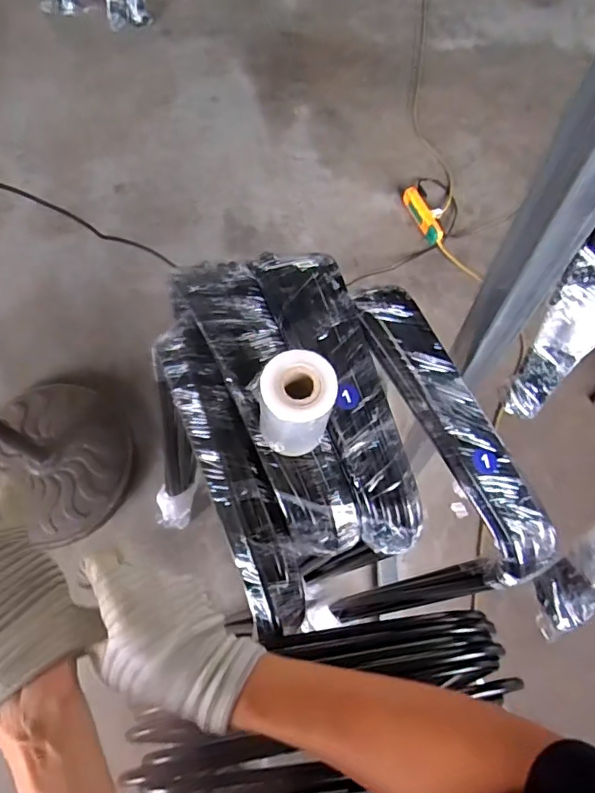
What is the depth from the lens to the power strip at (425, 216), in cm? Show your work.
Edge pixels: (409, 186), (442, 241)
Real span across the view ≈ 19.4 cm
Apparent span = √((442 - 409)² + (241 - 186)²) = 64 px
Focal length ≈ 540 px
Depth = focal length × real span / apparent span = 540 × 19.4 / 64 = 163.7 cm
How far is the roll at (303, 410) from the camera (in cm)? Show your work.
Edge pixels: (298, 349), (298, 457)
Real span across the view ≈ 9.1 cm
Apparent span = 457 - 349 = 108 px
Depth = focal length × real span / apparent span = 540 × 9.1 / 108 = 45.5 cm
